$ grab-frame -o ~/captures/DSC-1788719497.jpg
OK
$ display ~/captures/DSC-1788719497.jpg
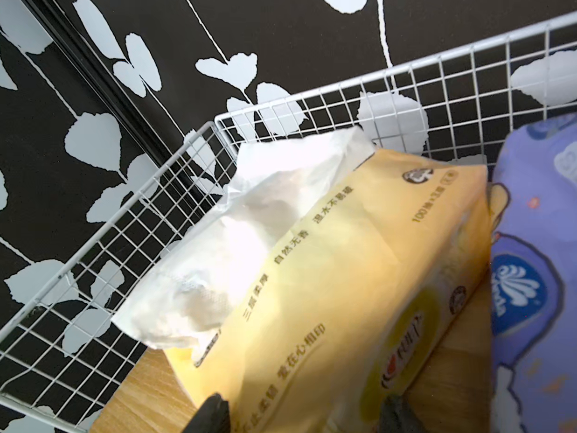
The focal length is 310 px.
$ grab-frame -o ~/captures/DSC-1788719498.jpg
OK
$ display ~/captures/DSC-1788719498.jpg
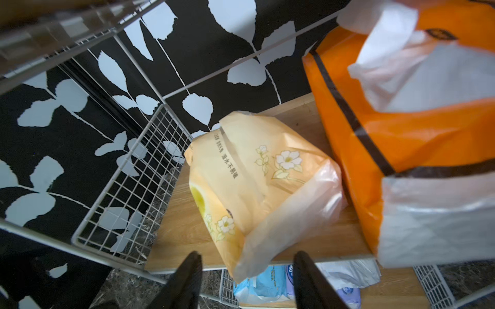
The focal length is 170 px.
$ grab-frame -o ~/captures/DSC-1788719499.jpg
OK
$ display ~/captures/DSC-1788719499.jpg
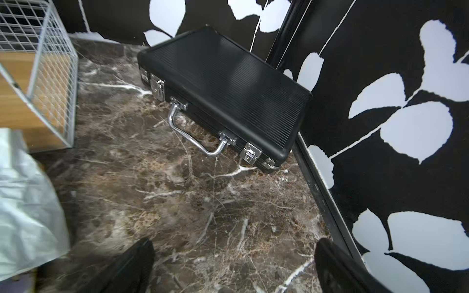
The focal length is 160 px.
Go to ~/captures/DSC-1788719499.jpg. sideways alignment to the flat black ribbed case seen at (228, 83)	left by 9 mm
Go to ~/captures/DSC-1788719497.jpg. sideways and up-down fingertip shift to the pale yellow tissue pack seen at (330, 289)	right by 9 mm / up by 26 mm
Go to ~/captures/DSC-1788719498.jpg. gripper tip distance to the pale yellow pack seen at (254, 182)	42 mm
